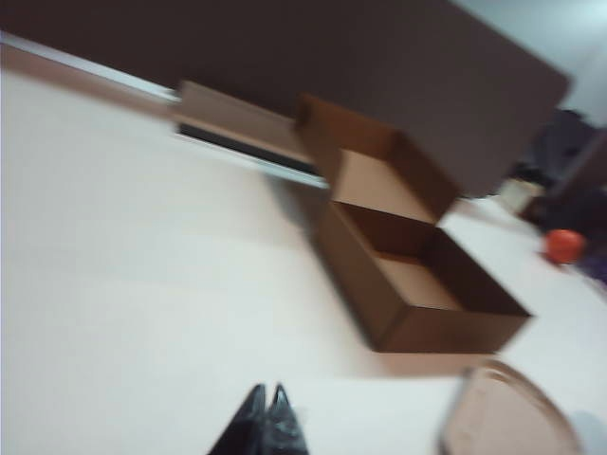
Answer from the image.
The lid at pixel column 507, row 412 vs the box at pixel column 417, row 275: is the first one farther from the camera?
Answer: No
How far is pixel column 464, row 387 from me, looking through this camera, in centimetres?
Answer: 44 cm
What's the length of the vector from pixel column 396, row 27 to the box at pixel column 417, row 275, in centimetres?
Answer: 44 cm
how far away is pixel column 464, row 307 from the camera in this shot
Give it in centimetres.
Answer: 57 cm
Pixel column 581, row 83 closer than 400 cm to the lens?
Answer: Yes
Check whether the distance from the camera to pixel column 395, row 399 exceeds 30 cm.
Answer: Yes
